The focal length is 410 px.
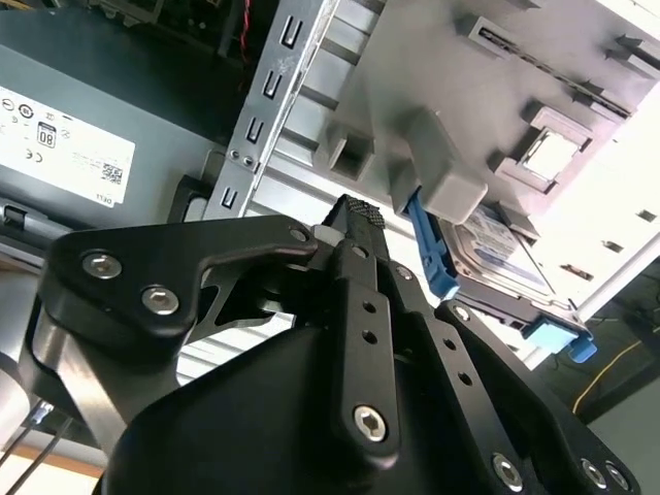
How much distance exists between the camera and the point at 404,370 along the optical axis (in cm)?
9.0

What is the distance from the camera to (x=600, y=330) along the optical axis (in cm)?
154.2

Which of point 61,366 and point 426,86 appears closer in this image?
point 61,366

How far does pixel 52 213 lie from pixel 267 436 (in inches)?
8.85

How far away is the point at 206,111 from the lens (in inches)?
8.88

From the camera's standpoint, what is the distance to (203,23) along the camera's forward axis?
29.0cm

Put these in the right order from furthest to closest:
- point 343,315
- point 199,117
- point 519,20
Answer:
point 519,20 → point 199,117 → point 343,315

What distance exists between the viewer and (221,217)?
0.687ft

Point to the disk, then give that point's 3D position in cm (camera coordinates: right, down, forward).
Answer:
(497, 246), at (12.5, 0.1, 30.1)

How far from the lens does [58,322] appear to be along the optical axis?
0.227 ft

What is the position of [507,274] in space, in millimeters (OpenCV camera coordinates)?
(118, 19, 268)

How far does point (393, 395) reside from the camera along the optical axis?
0.233 ft

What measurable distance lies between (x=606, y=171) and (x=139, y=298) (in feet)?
1.370

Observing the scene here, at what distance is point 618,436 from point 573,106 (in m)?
1.905

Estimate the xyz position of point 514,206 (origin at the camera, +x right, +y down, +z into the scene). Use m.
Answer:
(0.172, -0.036, 0.377)

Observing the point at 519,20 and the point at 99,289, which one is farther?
the point at 519,20

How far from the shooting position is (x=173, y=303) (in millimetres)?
72

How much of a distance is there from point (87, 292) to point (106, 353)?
1.1 cm
